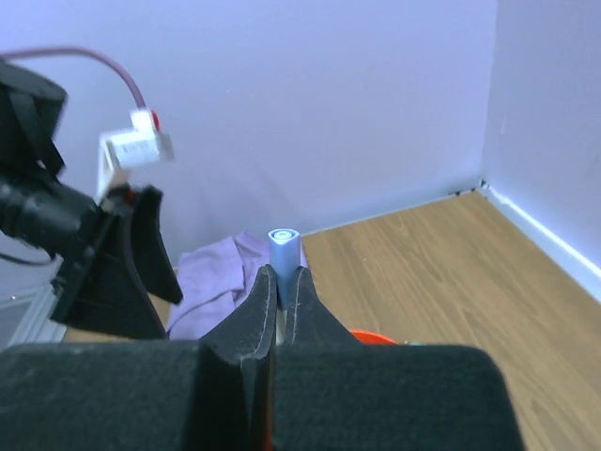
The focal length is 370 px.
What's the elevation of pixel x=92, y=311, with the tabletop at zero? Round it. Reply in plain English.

Its height is 20 centimetres.

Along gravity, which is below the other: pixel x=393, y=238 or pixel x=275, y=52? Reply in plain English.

Pixel x=393, y=238 is lower.

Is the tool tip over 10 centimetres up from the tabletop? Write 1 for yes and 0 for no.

1

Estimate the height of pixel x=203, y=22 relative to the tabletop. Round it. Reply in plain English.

It's 34 centimetres up.

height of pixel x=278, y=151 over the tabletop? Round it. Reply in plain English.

Its height is 14 centimetres.

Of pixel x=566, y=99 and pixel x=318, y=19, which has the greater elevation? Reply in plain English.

Pixel x=318, y=19 is higher.

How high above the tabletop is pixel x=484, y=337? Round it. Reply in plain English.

It's 0 centimetres up.

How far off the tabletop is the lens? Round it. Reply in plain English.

The camera is at 39 centimetres.

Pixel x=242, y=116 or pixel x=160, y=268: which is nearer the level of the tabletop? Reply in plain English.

Pixel x=160, y=268 is lower.

